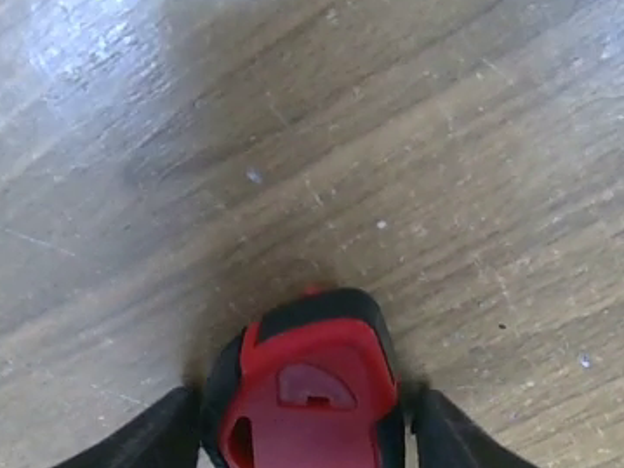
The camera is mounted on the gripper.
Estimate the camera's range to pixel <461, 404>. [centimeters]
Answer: Approximately 14.7 cm.
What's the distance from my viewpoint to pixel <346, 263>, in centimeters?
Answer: Approximately 13.1 cm.
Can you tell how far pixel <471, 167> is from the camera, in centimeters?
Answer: Approximately 12.1 cm.
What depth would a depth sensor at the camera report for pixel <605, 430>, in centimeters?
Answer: Approximately 14.9 cm.
